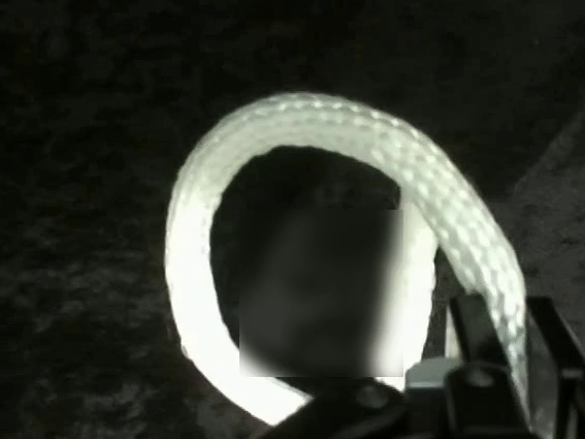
[request] Compute the norm of the vector from the point at x=96, y=135 to the point at x=143, y=403. Report lengths in mm. A rough figure will do.
[reply] 95
[request] From the point at x=239, y=178, how far is the point at x=295, y=421 in mm? A rough figure will do.
[reply] 128
[request] Depth reading at the point at x=239, y=178 in mm? A rough figure will do.
[reply] 233
[request] Give the depth of the point at x=295, y=421 relative to the camera. Report lengths in mm. A rough figure will do.
[reply] 114
